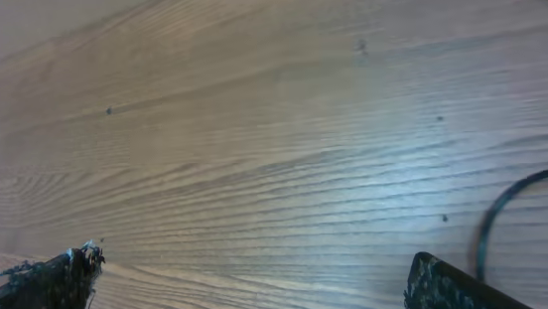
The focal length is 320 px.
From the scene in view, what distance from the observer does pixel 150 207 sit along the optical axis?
38.6cm

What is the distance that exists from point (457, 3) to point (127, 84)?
40.7cm

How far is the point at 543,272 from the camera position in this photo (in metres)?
0.232

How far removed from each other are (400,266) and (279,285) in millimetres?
108

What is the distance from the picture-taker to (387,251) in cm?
27.3

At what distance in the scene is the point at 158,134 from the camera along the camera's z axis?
15.94 inches

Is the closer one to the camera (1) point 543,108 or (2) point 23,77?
(1) point 543,108

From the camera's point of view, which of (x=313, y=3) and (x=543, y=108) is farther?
(x=313, y=3)

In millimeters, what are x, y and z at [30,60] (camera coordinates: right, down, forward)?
(-469, -181, 584)

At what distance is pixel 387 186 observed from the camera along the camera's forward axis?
283mm

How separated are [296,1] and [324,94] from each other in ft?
0.395

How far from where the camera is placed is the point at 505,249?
0.796ft

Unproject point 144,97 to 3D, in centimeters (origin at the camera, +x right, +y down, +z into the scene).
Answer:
(-17.7, -7.7, 42.9)

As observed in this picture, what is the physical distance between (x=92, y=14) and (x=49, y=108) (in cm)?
17.6

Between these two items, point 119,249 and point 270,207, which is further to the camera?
point 119,249

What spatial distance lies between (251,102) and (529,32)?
0.248 meters

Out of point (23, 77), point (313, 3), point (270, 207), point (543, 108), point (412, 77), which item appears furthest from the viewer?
point (23, 77)

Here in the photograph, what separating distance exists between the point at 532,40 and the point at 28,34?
2.359 feet

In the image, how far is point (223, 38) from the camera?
0.393 meters

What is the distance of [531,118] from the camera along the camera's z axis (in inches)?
9.94

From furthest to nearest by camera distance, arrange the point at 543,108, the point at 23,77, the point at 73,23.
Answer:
the point at 23,77 → the point at 73,23 → the point at 543,108

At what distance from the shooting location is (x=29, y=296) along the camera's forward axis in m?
0.065

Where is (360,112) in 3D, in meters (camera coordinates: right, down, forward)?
(0.080, -0.039, 0.305)
